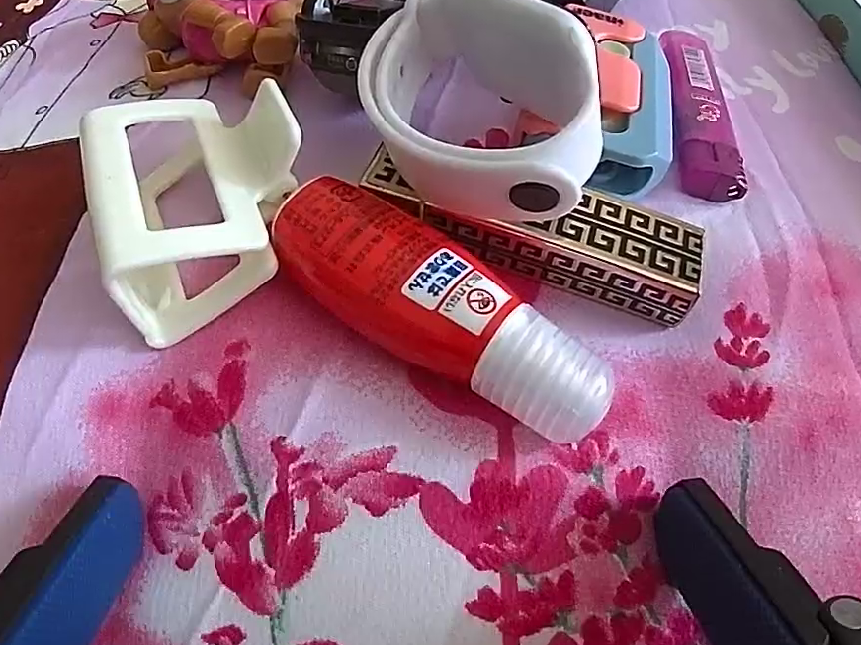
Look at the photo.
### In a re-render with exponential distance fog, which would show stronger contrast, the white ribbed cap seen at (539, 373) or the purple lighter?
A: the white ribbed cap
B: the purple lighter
A

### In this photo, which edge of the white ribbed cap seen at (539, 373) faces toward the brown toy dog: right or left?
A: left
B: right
A

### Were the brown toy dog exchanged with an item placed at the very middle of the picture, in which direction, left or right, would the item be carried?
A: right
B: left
B

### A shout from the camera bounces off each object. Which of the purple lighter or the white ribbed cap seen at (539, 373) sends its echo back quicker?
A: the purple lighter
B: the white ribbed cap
B

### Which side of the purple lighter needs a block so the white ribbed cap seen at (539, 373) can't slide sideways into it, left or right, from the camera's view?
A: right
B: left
B

